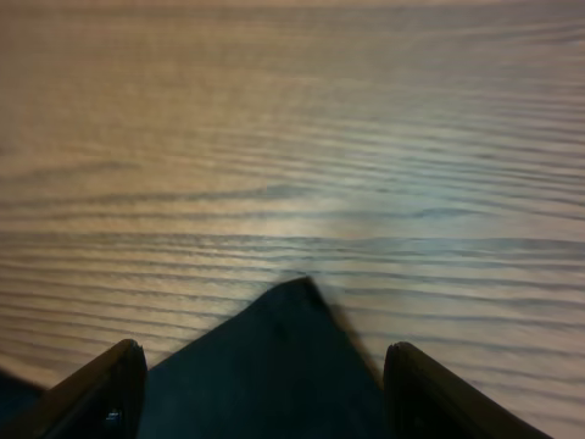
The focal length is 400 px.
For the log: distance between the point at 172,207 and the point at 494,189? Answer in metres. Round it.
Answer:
0.15
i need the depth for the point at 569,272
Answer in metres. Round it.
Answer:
0.17
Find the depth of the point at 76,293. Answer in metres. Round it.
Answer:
0.21
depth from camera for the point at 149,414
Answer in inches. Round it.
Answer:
8
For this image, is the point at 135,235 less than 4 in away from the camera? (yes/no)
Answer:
no
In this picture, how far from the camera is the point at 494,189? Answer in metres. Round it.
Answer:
0.18
